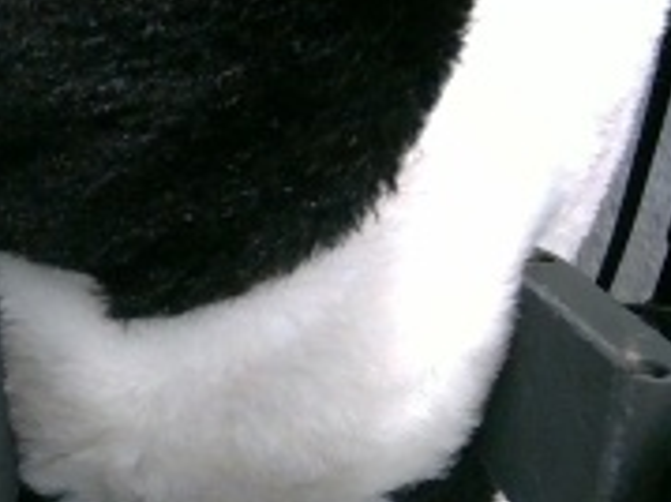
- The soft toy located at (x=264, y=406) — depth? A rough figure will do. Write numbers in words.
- eight centimetres
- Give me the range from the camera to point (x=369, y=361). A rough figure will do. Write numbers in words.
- eight centimetres
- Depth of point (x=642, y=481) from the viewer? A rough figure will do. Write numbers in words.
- eight centimetres
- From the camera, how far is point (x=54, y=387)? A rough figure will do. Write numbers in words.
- eight centimetres
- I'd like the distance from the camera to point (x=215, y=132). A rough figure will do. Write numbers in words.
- eight centimetres
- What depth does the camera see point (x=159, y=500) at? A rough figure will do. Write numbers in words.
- nine centimetres
